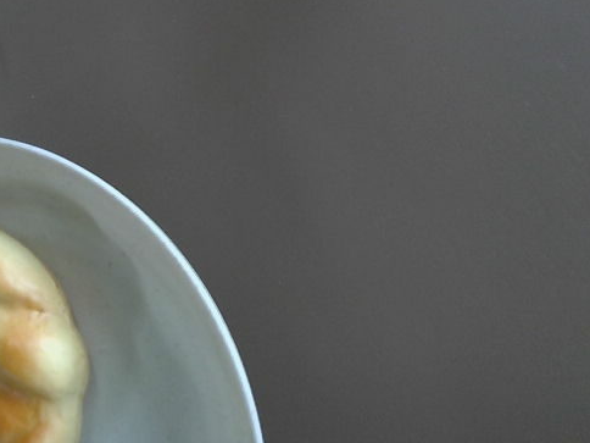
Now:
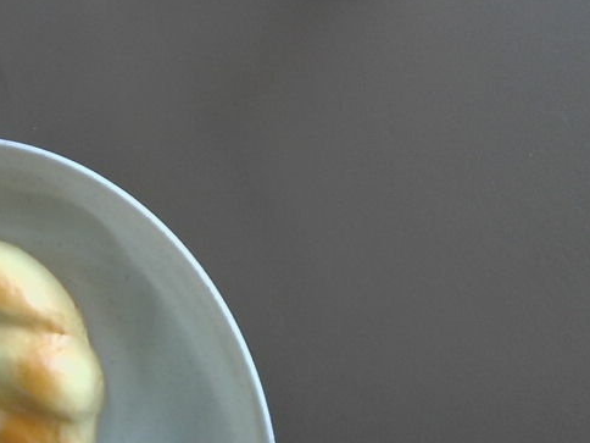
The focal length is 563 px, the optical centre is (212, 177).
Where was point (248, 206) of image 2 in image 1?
[243, 166]
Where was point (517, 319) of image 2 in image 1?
[512, 269]
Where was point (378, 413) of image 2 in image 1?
[374, 365]
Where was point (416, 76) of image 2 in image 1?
[410, 29]
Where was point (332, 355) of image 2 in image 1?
[328, 310]
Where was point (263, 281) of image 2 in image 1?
[260, 239]
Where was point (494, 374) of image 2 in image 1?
[489, 324]
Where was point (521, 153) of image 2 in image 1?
[515, 103]
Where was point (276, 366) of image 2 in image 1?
[273, 322]
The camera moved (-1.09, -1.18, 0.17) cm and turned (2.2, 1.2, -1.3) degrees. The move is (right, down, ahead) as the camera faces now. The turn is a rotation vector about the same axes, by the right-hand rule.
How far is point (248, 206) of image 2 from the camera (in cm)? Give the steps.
In image 1: (243, 166)
Lens distortion: small
With the camera's turn undone = (243, 166) rotated by (-2.2, -1.2, 1.3) degrees = (231, 188)
Shift in y = 188 - 206 = -18 px
Pixels from centre = 188 - 177 = 11 px
Depth = (focal length × move down - pixels from centre × move ahead) / shift = (563 × (-1.18) - 11 × 0.17) / (-18) = (-664.34 - 1.87) / (-18) = -666.21 / (-18) = 37.0 cm
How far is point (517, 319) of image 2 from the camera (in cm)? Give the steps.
In image 1: (512, 269)
Lens distortion: small
With the camera's turn undone = (512, 269) rotated by (-2.2, -1.2, 1.3) degrees = (497, 297)
Shift in y = 297 - 319 = -22 px
Pixels from centre = 297 - 177 = 120 px
Depth = (focal length × move down - pixels from centre × move ahead) / shift = (563 × (-1.18) - 120 × 0.17) / (-22) = (-664.34 - 20.4) / (-22) = -684.74 / (-22) = 31.1 cm
